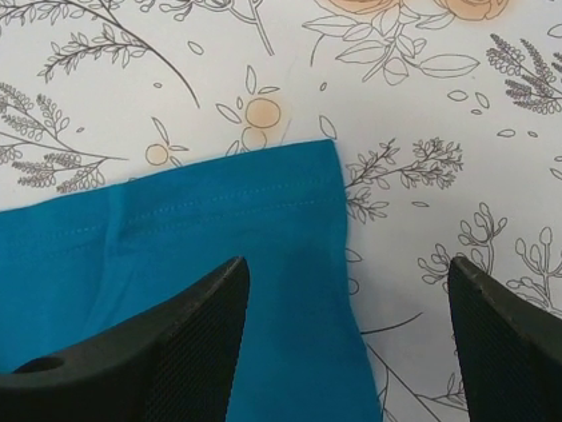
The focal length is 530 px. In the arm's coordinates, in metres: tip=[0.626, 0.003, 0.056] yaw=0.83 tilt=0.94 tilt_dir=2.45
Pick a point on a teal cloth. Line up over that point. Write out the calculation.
Teal cloth: at (23, 282)
Spot straight below the gripper: (355, 261)
Offset right in the image ≈ -0.124 m
Offset up in the image ≈ -0.009 m
Image right, in the arm's axes = (cos(yaw), sin(yaw)) = (cos(0.83), sin(0.83)) = (0.675, 0.738)
Image up, in the arm's axes = (-sin(yaw), cos(yaw)) = (-0.738, 0.675)
Move = offset right × image right + offset up × image up = -0.124 × (0.675, 0.738) + (-0.009) × (-0.738, 0.675) = (-0.077, -0.098) m
Goal = tip + move = (0.626, 0.003) + (-0.077, -0.098) = (0.549, -0.095) m
Length of the move = √((-0.077)² + (-0.098)²) = 0.125 m
Lined up already (within 0.02 m)? 0.125 ≥ 0.02, so no
